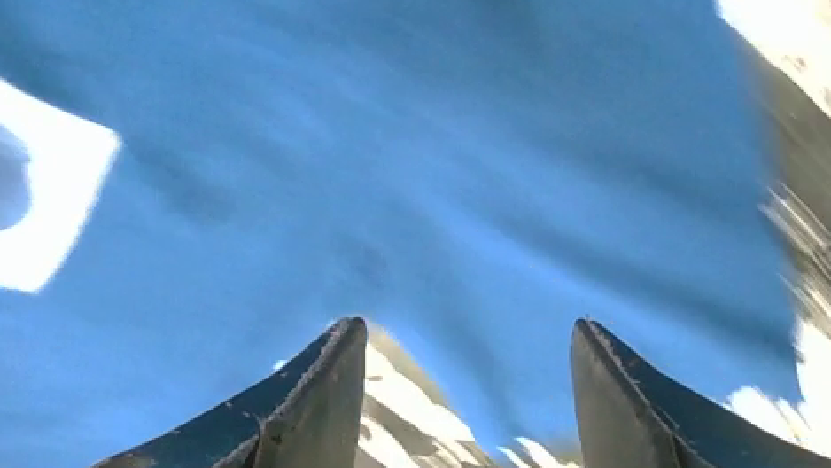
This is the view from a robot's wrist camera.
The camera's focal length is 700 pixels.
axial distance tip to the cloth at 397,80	11.7 cm
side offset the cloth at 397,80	left 2.4 cm
